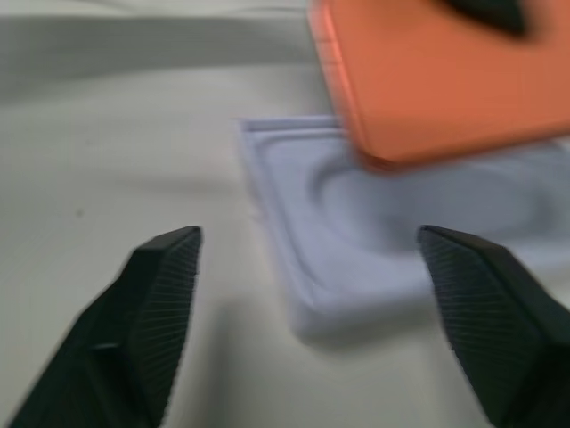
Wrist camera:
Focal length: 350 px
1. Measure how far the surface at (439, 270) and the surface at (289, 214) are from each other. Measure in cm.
7.5 cm.
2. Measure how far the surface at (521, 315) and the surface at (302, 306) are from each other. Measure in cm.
7.7 cm.
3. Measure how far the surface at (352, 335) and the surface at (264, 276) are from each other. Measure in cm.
3.8 cm.
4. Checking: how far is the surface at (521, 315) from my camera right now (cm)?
6.0 cm.
